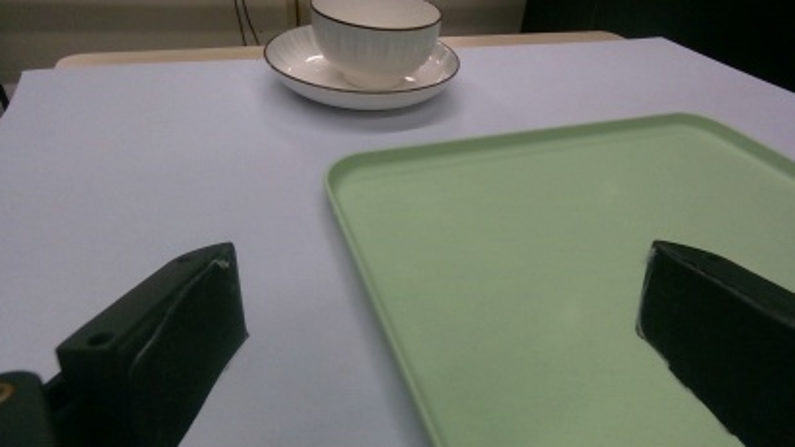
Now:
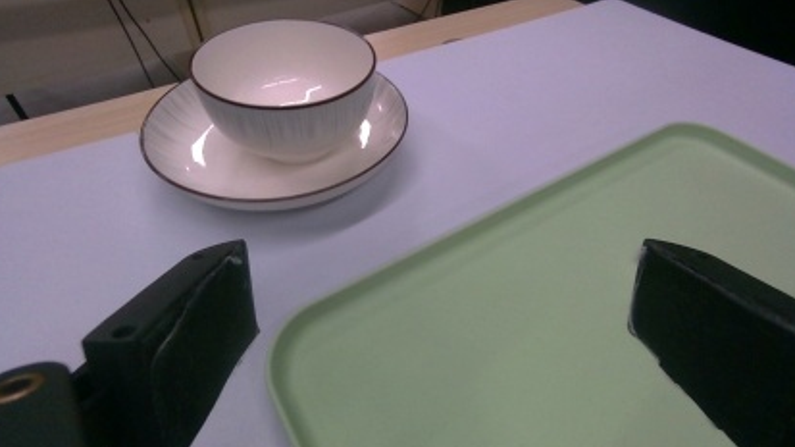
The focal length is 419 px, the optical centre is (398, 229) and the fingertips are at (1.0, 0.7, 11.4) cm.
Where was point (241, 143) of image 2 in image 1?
[334, 59]
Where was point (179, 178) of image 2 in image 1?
[284, 70]
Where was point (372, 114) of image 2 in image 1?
[430, 64]
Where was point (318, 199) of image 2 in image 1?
[379, 102]
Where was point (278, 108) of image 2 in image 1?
[367, 28]
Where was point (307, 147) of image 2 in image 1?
[379, 67]
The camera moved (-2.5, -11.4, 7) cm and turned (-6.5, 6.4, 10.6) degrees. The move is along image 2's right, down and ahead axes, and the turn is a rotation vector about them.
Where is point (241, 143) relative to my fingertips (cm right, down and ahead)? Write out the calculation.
In image 1: (334, 59)
Lens distortion: small
With the camera's turn undone = (334, 59) rotated by (6.5, -6.4, -10.6) degrees = (243, 16)
Shift in y = 16 - 143 = -127 px
Pixels from centre = 16 - 229 = -213 px
Depth = (focal length × move down - pixels from centre × move ahead) / shift = (419 × (-11.4) - (-213) × 7) / (-127) = (-4776.6 - (-1491)) / (-127) = -3285.6 / (-127) = 25.9 cm
Right of the camera = (x - centre x) × depth / focal length = (241 - 398) × 25.9 / 419 = -9.7 cm
Down from the camera = (y - centre y) × depth / focal length = (143 - 229) × 25.9 / 419 = -5.3 cm
From the fingertips = (right, down, depth) - fingertips = (-9.7, -5.3, 25.9) - (1.0, 0.7, 11.4) = (-10.7, -6.0, 14.5) cm
Between the fingers? no
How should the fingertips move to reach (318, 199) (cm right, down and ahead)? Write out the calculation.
In image 1: (379, 102)
Lens distortion: small
With the camera's turn undone = (379, 102) rotated by (6.5, -6.4, -10.6) degrees = (301, 56)
Shift in y = 56 - 199 = -143 px
Pixels from centre = 56 - 229 = -173 px
Depth = (focal length × move down - pixels from centre × move ahead) / shift = (419 × (-11.4) - (-173) × 7) / (-143) = (-4776.6 - (-1211)) / (-143) = -3565.6 / (-143) = 24.9 cm
Right of the camera = (x - centre x) × depth / focal length = (318 - 398) × 24.9 / 419 = -4.8 cm
Down from the camera = (y - centre y) × depth / focal length = (199 - 229) × 24.9 / 419 = -1.8 cm
From the fingertips = (right, down, depth) - fingertips = (-4.8, -1.8, 24.9) - (1.0, 0.7, 11.4) = (-5.8, -2.5, 13.5) cm
Between the fingers? no
